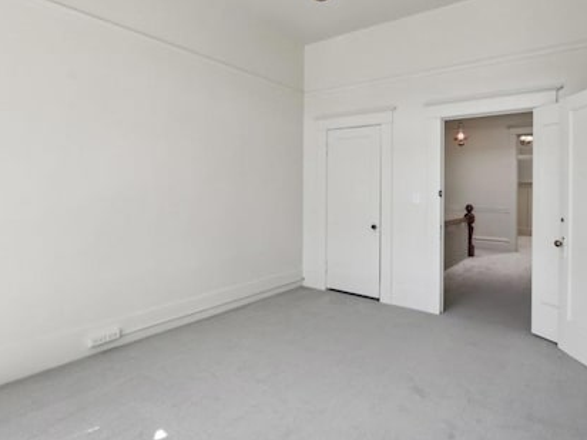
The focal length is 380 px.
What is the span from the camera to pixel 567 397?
2.60 m

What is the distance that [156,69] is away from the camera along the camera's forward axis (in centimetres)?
351

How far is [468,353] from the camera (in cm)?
328

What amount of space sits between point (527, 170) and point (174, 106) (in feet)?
36.3

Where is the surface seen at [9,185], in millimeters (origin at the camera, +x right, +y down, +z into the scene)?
(-2006, -247, 2676)

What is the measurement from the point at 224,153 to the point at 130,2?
5.44 feet

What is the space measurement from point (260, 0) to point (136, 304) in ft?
11.0

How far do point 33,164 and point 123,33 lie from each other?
1.38 metres

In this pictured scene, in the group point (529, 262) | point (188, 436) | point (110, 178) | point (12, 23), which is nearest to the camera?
point (188, 436)

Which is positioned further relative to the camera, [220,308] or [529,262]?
[529,262]

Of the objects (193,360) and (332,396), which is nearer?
(332,396)

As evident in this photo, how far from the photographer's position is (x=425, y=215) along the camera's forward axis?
173 inches

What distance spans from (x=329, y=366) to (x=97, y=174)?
2.46 meters

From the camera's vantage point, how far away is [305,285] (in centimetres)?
544

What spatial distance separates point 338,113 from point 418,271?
2254 mm

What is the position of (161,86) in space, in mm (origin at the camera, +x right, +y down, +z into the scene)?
(-1262, -1287, 3570)

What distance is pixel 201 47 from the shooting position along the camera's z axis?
389cm

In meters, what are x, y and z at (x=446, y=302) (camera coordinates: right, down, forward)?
(1.87, 1.00, 4.73)

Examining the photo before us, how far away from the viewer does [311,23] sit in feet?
15.0

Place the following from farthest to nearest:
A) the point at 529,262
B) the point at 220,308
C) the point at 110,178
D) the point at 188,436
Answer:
the point at 529,262 → the point at 220,308 → the point at 110,178 → the point at 188,436

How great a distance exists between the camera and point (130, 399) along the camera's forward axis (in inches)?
101

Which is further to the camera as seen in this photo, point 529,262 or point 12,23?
point 529,262

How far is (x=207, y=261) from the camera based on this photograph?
4.11 meters
